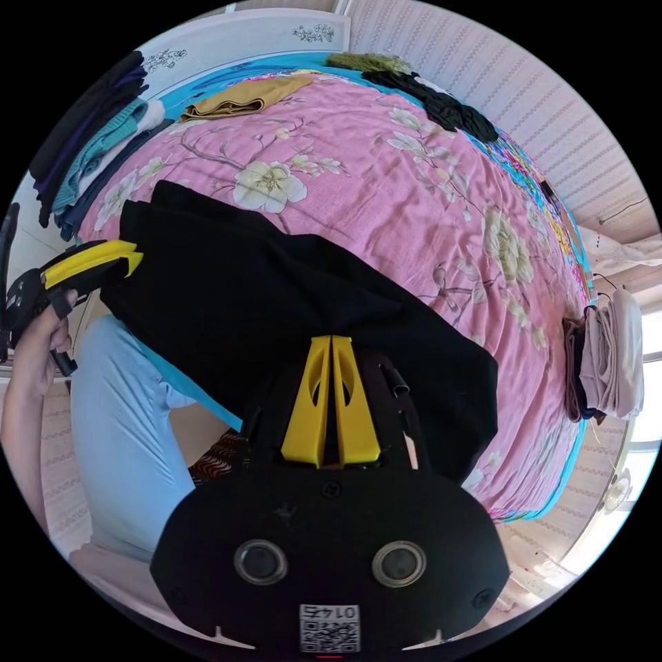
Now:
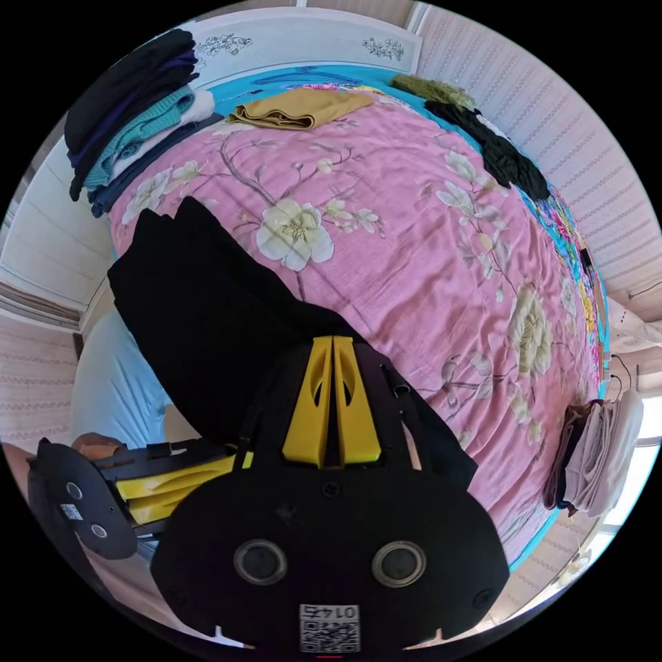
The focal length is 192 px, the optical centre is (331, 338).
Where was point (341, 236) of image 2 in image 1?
[311, 179]
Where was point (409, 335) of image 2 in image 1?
[393, 249]
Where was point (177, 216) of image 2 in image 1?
[153, 199]
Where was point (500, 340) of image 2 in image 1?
[479, 250]
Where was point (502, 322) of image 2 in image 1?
[476, 237]
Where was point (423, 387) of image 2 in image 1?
[421, 294]
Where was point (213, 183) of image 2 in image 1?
[182, 167]
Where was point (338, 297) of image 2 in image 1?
[321, 226]
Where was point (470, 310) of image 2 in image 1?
[443, 227]
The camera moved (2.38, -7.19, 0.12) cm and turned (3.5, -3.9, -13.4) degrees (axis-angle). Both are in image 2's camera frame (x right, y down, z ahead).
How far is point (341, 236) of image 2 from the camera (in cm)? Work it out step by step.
Match in image 1: (311, 179)
Lens distortion: too large to triangulate
Estimated depth ~ 21.8 cm
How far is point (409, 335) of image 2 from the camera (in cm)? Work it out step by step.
Match in image 1: (393, 249)
Lens distortion: too large to triangulate
Estimated depth ~ 21.7 cm
